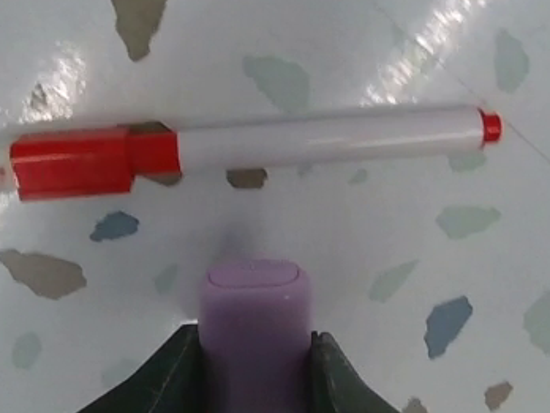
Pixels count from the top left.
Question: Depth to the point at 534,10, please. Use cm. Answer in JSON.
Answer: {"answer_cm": 13.5}

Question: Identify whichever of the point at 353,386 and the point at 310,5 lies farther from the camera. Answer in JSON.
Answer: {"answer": "point at 310,5"}

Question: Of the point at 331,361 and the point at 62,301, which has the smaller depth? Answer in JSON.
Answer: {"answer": "point at 331,361"}

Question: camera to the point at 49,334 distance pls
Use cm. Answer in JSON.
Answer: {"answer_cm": 15.6}

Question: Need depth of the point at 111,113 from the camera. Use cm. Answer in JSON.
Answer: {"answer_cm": 13.7}

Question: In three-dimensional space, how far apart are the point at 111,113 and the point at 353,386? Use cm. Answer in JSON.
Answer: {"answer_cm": 7.9}

